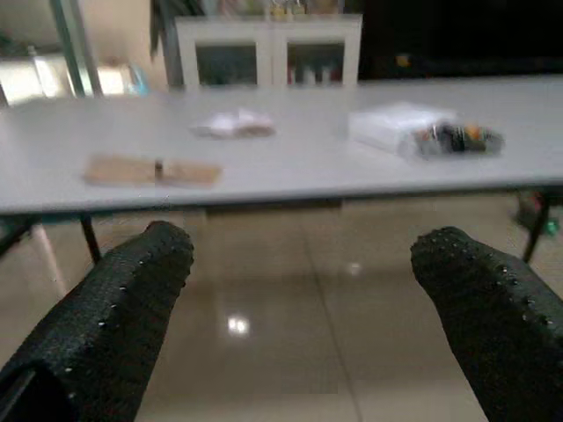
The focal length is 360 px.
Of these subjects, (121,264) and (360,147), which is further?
(360,147)

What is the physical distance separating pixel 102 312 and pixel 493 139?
512 mm

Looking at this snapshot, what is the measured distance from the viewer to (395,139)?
18.91 inches

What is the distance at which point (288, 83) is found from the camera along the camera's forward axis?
4.650 ft

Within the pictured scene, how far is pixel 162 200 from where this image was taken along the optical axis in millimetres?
385

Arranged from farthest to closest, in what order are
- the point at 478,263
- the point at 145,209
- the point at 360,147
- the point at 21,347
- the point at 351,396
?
the point at 351,396 → the point at 360,147 → the point at 145,209 → the point at 478,263 → the point at 21,347

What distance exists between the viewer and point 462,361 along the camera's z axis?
83 millimetres

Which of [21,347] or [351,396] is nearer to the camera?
[21,347]

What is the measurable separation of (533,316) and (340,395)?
0.937 m

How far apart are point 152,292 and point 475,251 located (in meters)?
0.073

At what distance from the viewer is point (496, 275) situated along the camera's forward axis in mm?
74

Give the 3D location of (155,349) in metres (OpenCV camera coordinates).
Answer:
(-0.026, 0.031, 0.078)

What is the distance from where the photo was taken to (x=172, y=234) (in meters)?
0.093

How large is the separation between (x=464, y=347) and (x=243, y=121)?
0.582 metres

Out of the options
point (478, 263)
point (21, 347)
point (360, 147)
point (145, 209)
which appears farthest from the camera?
point (360, 147)

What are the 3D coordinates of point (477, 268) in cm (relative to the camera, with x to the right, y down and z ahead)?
(4.5, 1.4, 7.9)

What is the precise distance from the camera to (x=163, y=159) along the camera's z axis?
1.608 ft

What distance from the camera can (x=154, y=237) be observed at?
0.088 metres

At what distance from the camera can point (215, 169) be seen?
46.3 cm

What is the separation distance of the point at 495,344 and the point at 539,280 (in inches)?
0.62

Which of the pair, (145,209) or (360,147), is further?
(360,147)

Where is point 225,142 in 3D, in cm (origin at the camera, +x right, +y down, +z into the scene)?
(-8.1, -10.2, 56.1)

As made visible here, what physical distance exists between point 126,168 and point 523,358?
0.451 metres
